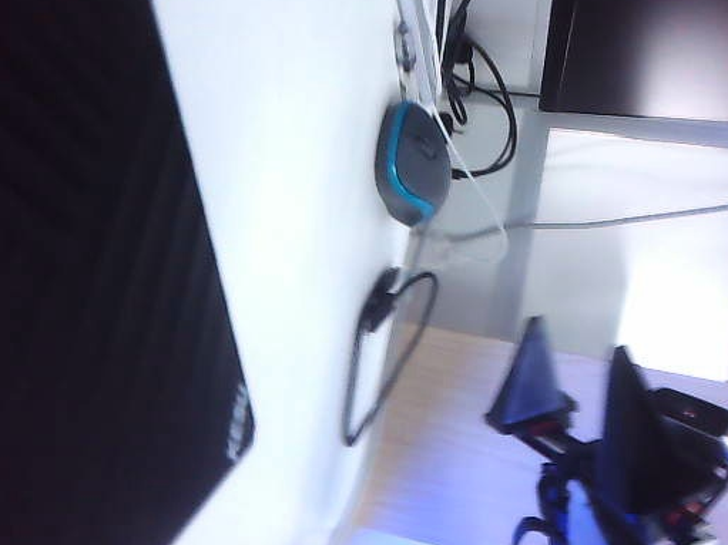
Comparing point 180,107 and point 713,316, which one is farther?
point 713,316

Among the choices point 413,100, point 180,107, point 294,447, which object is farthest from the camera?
point 413,100

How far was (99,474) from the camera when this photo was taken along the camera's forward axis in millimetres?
150

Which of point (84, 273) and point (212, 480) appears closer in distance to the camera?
point (84, 273)

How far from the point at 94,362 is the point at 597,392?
55.4 cm

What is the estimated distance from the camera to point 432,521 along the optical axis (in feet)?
2.031

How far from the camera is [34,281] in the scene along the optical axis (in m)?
0.117

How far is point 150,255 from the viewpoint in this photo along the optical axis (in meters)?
0.153

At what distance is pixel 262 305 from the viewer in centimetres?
23.2

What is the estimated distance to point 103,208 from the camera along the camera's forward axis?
0.435 ft

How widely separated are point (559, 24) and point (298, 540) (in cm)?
36.9

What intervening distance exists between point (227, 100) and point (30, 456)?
3.95 inches

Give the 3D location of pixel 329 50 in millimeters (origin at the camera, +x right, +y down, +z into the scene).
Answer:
(-13, -88, 253)

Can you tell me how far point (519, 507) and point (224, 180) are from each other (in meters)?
0.522

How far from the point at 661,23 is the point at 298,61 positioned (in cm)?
30.6

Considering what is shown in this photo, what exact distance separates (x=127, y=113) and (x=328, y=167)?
147 millimetres

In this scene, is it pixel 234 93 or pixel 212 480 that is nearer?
pixel 234 93

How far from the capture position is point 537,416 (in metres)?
0.428

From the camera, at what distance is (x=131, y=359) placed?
15.3cm

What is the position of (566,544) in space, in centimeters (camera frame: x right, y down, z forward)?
(12.0, 16.1, 38.6)

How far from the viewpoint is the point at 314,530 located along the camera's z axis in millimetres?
376

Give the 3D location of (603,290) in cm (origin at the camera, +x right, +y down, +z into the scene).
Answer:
(28.0, 2.2, 74.9)

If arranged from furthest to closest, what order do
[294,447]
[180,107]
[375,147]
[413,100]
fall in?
1. [413,100]
2. [375,147]
3. [294,447]
4. [180,107]
